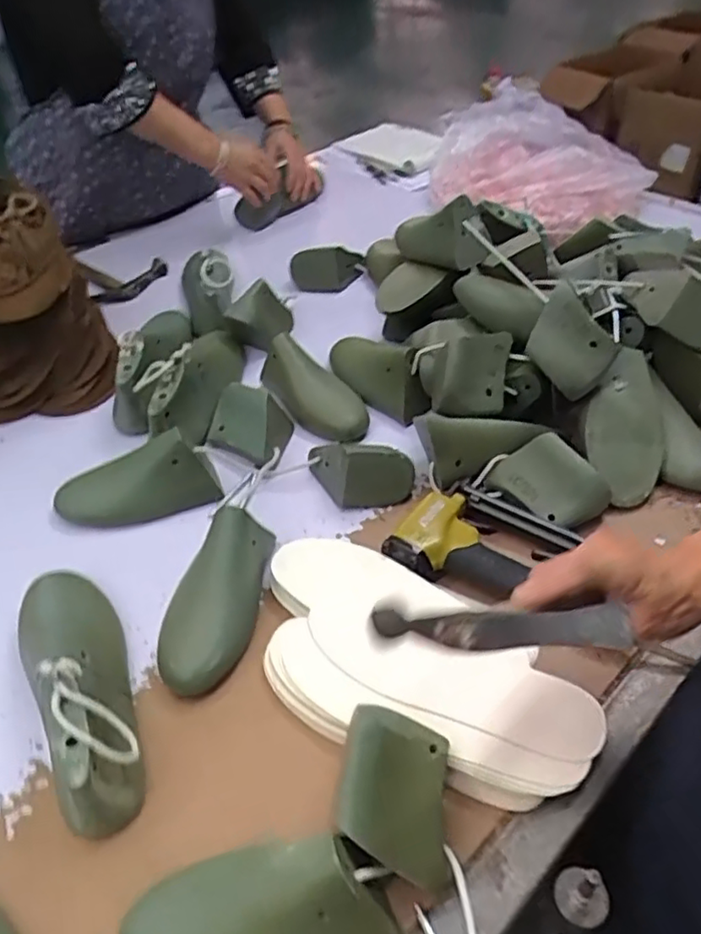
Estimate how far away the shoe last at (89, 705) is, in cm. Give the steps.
Opposite edges: (52, 572), (117, 832)
Real span: about 22.4 cm
Span in the image = sqrt((117 - 52)^2 + (832 - 572)^2) = 268 px
Focal length: about 660 px
Depth = focal length * real span / span in the image = 660 * 22.4 / 268 = 55.2 cm
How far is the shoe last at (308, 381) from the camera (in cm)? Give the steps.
Opposite edges: (267, 355), (362, 439)
Real span: about 15.9 cm
Span in the image = sqrt((362 - 267)^2 + (439 - 355)^2) = 127 px
Depth = focal length * real span / span in the image = 660 * 15.9 / 127 = 82.6 cm
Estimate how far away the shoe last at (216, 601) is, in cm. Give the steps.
Opposite edges: (260, 524), (175, 694)
Real span: about 17.7 cm
Span in the image = sqrt((260 - 175)^2 + (694 - 524)^2) = 190 px
Depth = focal length * real span / span in the image = 660 * 17.7 / 190 = 61.5 cm
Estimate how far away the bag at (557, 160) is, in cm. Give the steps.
Opposite edges: (444, 133), (641, 199)
Real span: about 36.9 cm
Span in the image = sqrt((641 - 444)^2 + (199 - 133)^2) = 208 px
Depth = focal length * real span / span in the image = 660 * 36.9 / 208 = 117.1 cm
